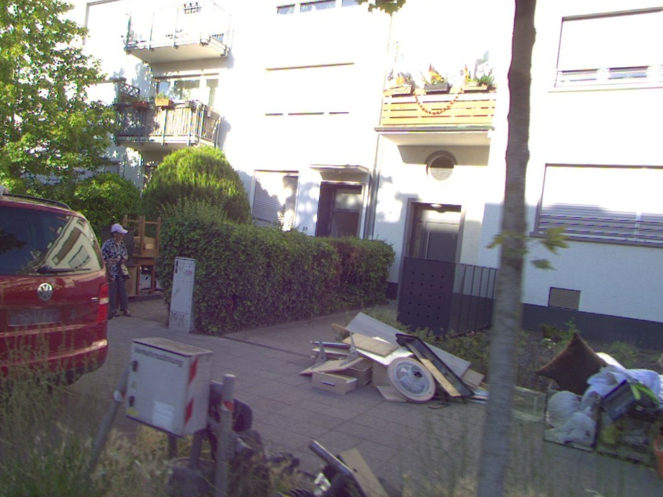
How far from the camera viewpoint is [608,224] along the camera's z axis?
11305 millimetres

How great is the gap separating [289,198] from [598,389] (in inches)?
471

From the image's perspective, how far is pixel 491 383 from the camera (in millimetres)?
6587

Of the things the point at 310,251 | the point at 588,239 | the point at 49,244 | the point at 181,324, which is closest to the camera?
the point at 49,244

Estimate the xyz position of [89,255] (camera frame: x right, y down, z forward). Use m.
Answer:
(-1.95, 0.05, 4.23)

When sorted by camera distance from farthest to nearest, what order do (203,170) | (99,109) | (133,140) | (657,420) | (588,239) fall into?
(133,140)
(99,109)
(203,170)
(588,239)
(657,420)

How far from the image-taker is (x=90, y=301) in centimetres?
413

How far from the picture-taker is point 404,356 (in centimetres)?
620

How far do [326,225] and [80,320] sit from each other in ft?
39.4

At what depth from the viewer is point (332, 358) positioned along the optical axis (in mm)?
6658

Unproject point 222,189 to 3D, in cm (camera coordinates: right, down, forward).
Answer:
(-295, -152, 1449)

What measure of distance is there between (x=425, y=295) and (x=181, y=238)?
3.85m

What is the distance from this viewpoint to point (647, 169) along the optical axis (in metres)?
11.0

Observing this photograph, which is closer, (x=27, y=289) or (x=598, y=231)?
(x=27, y=289)

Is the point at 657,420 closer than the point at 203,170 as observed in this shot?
Yes

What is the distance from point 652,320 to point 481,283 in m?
3.16

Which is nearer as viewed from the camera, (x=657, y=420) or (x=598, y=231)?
(x=657, y=420)

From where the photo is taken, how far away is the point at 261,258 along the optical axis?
27.0 feet

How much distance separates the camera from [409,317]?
8.73 meters

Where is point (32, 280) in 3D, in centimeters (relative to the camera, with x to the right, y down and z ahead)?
(-210, 22, 367)

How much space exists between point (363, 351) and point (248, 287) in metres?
2.55

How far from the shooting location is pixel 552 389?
20.6 feet

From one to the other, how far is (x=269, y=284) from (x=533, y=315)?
669cm
